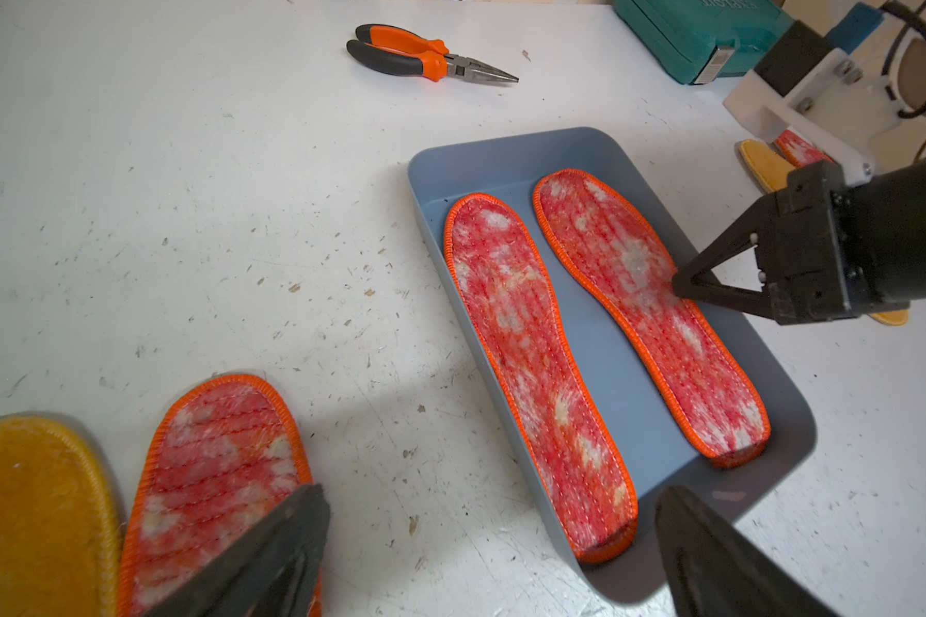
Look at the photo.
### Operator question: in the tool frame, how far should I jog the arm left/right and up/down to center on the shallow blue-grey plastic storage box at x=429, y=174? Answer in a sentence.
Aligning the claw with the shallow blue-grey plastic storage box at x=429, y=174 in the end effector's frame takes 48 mm to the left and 54 mm up.

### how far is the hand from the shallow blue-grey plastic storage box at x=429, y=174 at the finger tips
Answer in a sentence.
Right now, the shallow blue-grey plastic storage box at x=429, y=174 is 218 mm from the gripper tips.

